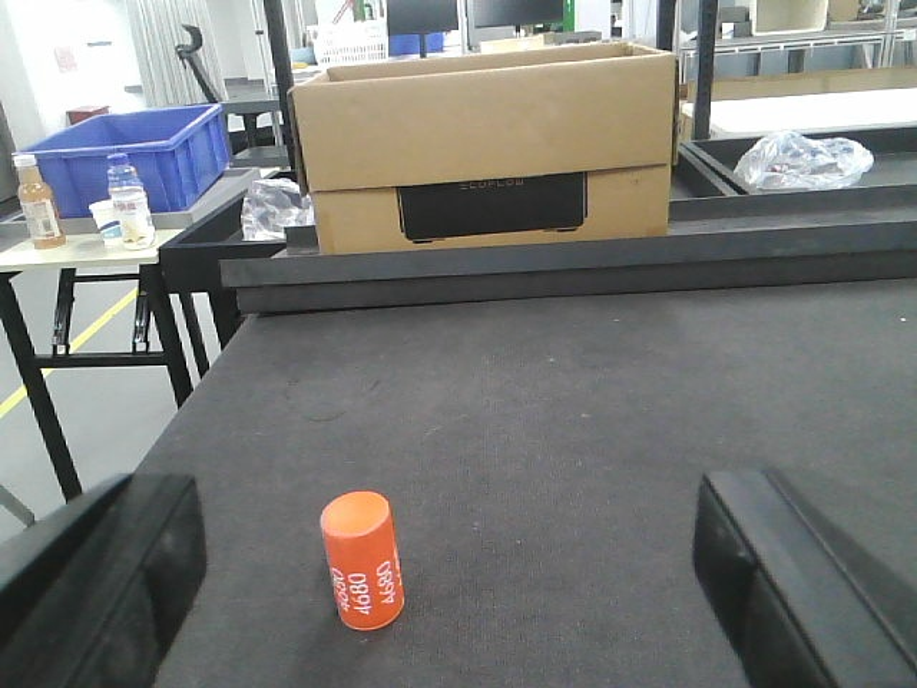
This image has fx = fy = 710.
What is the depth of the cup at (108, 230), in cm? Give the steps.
True size ≈ 10.0 cm
Opposite edges: (99, 201), (114, 247)
Apparent size = √((114 − 99)² + (247 − 201)²) = 48 px
Depth = focal length × true size ÷ apparent size = 710 × 10.0 ÷ 48 = 147.9 cm
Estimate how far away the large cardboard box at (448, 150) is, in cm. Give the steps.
True size ≈ 45.4 cm
Opposite edges: (304, 160), (673, 136)
Apparent size = √((673 − 304)² + (160 − 136)²) = 370 px
Depth = focal length × true size ÷ apparent size = 710 × 45.4 ÷ 370 = 87.1 cm
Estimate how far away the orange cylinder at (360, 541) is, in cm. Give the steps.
True size ≈ 9.0 cm
Opposite edges: (351, 492), (376, 629)
Apparent size = √((376 − 351)² + (629 − 492)²) = 139 px
Depth = focal length × true size ÷ apparent size = 710 × 9.0 ÷ 139 = 46.0 cm
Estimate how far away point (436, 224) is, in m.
0.925
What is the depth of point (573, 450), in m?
0.633
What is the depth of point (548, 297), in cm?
93.4
